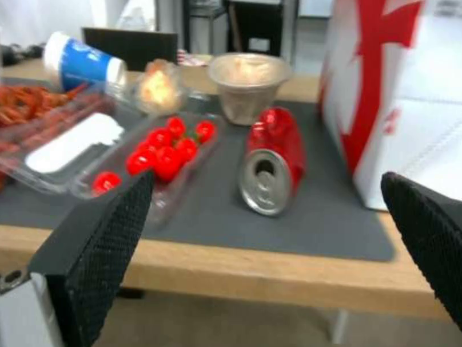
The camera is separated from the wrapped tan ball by 47.9 cm.
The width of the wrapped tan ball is 8.0 cm.
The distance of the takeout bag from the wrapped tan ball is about 39.3 cm.
